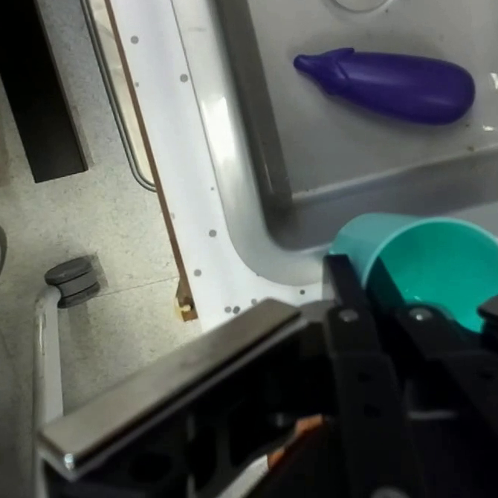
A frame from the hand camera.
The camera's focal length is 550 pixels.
**Question:** is a 0.06 meters opening between the fingers wide enough for the purple eggplant?
[A] No
[B] Yes
**Answer:** B

**Question:** To land on the green cup, should the purple eggplant move up or down on screen?
[A] up
[B] down
**Answer:** B

**Question:** which direction does the purple eggplant have to move sideways to be centered in the pic?
[A] right
[B] left
**Answer:** B

